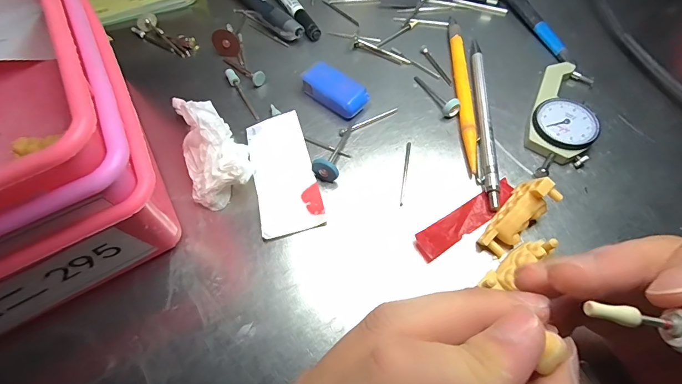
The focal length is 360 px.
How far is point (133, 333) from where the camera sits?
181 millimetres

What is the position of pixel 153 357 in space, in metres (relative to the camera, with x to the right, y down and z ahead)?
(-0.091, 0.081, 0.175)

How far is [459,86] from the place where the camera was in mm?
243

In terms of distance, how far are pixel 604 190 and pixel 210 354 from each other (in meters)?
0.23

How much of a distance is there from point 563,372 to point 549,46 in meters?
0.24

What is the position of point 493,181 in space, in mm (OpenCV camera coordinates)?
(88, -6, 206)

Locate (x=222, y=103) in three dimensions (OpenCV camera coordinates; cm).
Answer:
(-8.2, -6.1, 24.8)

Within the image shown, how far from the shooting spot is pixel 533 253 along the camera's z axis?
183 mm

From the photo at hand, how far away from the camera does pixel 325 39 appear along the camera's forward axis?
0.28 m

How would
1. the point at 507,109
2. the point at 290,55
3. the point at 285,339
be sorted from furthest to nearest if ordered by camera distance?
1. the point at 290,55
2. the point at 507,109
3. the point at 285,339

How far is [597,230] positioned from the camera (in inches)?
7.80

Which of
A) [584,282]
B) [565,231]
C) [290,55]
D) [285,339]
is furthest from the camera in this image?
[290,55]

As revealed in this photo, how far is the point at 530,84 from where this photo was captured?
251mm

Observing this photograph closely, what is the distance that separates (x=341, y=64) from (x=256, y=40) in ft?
0.24

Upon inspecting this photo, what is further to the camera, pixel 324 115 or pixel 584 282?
pixel 324 115

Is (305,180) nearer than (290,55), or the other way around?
(305,180)

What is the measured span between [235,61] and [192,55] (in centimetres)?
3.9

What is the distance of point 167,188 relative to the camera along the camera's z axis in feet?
0.71

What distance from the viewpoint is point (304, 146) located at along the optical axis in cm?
22.2

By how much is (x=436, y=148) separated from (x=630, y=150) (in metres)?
0.12

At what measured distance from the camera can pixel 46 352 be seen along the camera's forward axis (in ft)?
0.58

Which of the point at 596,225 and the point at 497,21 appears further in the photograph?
the point at 497,21

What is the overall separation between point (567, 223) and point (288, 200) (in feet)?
0.52
